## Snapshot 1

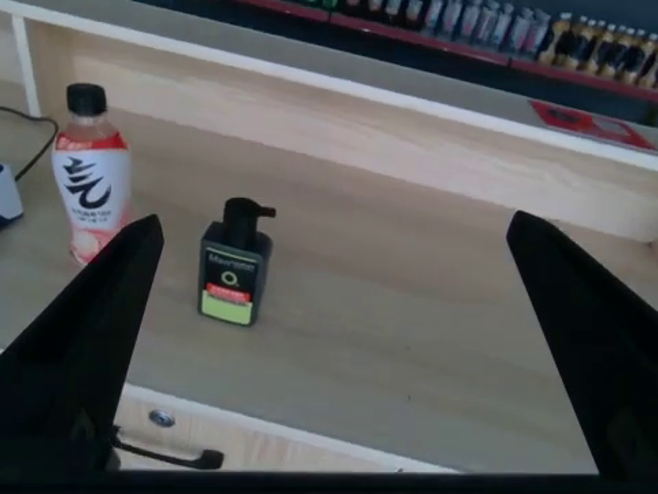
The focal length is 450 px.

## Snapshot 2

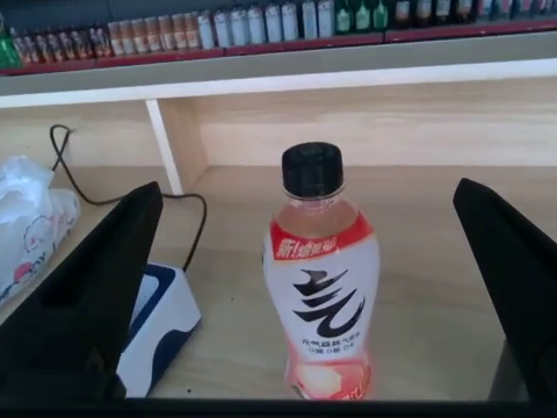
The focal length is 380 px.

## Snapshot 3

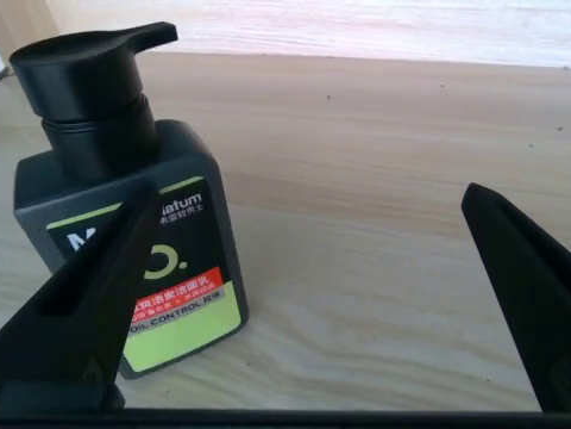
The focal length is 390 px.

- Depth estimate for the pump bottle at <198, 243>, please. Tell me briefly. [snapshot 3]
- About 15.5 centimeters from the camera.
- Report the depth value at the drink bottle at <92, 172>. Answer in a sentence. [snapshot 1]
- The drink bottle at <92, 172> sits about 36.2 centimeters away.
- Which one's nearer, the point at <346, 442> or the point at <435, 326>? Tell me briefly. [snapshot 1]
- The point at <346, 442>, I think.
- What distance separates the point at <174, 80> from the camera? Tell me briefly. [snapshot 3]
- 44.8 centimeters.
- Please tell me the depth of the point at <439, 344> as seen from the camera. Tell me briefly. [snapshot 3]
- Maybe 18.4 centimeters.
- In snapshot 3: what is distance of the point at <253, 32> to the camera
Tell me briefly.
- About 47.7 centimeters from the camera.
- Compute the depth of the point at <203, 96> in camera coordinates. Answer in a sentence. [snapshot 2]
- It's roughly 60.3 centimeters from the lens.
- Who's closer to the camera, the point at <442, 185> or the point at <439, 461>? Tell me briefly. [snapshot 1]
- The point at <439, 461>, it seems.
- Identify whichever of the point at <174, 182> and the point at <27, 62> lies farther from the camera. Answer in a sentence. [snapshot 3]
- My answer is the point at <174, 182>.
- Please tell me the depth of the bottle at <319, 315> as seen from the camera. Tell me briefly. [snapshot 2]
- Depth: 19.2 centimeters.
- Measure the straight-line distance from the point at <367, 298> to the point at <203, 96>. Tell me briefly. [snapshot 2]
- Close to 48.9 centimeters.
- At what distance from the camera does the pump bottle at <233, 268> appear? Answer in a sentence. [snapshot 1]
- It's roughly 41.9 centimeters from the lens.
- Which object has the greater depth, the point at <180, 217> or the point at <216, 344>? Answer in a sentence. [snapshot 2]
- The point at <180, 217> is deeper.
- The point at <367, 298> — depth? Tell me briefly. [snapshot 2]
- 19.9 centimeters or so.
